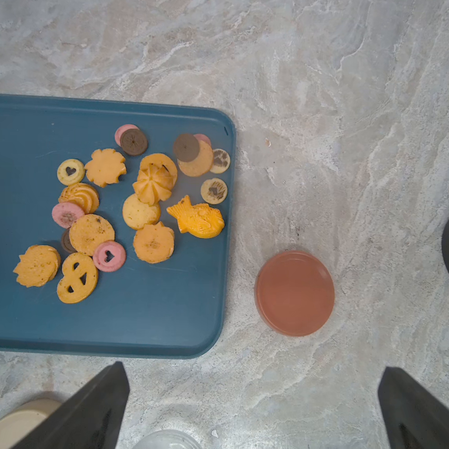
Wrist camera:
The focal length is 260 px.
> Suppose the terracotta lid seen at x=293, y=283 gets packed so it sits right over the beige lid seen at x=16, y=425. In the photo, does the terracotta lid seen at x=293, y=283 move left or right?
Left.
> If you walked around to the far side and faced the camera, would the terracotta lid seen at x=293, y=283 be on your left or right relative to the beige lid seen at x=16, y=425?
Left.
